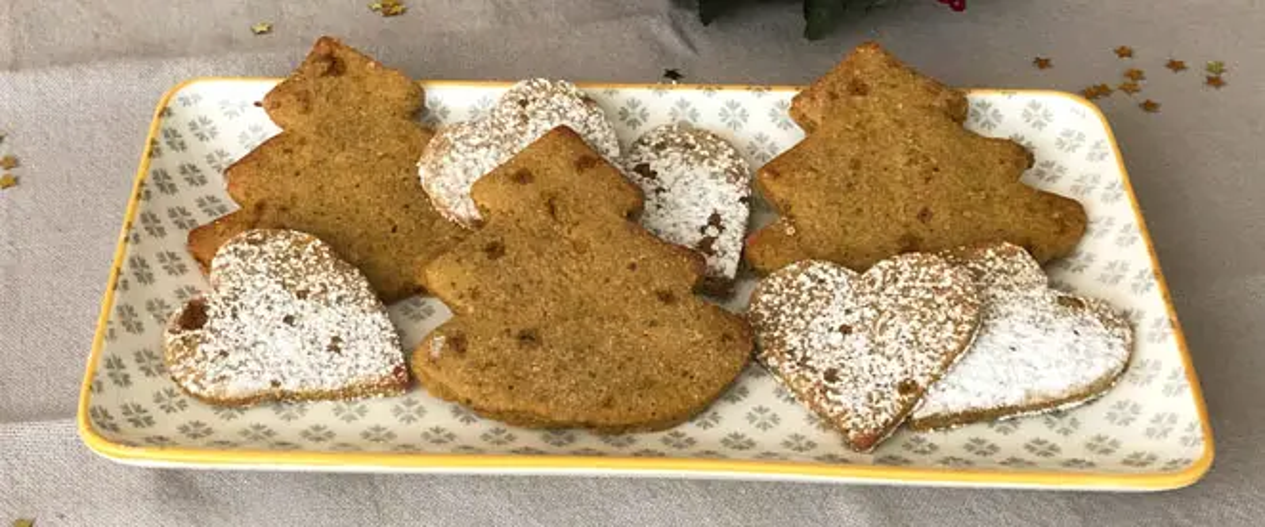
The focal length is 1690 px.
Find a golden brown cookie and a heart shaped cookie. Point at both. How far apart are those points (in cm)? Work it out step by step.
Golden brown cookie: at (900, 178), depth ≈ 56.2 cm
Heart shaped cookie: at (283, 327), depth ≈ 51.6 cm
Offset in the image plane ≈ 20.2 cm
Depth offset = 56.2 - 51.6 = 4.6 cm
Straight-line distance = √(offset in the image plane² + depth offset²) = √(20.2² + 4.6²) = 20.7 cm
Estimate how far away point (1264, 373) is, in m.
0.560
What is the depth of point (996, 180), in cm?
56.5
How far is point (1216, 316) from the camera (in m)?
0.582
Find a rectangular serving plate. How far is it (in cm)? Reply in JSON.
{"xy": [713, 438], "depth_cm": 51.0}
